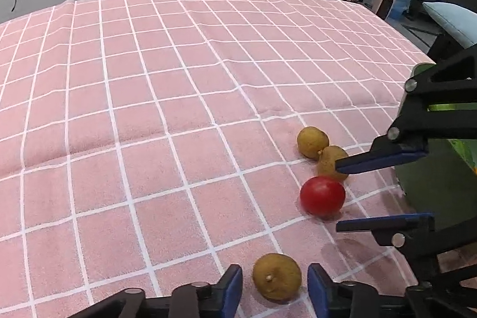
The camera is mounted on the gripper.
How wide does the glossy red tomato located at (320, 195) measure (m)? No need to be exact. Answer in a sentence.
The real width of the glossy red tomato located at (320, 195) is roughly 0.03 m.
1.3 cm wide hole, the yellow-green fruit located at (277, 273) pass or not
no
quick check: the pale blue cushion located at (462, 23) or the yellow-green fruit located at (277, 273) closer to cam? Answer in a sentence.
Out of the pale blue cushion located at (462, 23) and the yellow-green fruit located at (277, 273), closest to the camera is the yellow-green fruit.
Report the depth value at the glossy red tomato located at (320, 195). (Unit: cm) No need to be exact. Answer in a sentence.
The glossy red tomato located at (320, 195) sits 19 cm from the camera.
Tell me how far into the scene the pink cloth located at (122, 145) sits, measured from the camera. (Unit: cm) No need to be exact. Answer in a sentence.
The pink cloth located at (122, 145) sits 20 cm from the camera.
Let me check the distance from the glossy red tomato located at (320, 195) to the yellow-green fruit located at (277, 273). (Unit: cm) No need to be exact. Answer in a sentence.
From the glossy red tomato located at (320, 195) to the yellow-green fruit located at (277, 273) it is 6 cm.
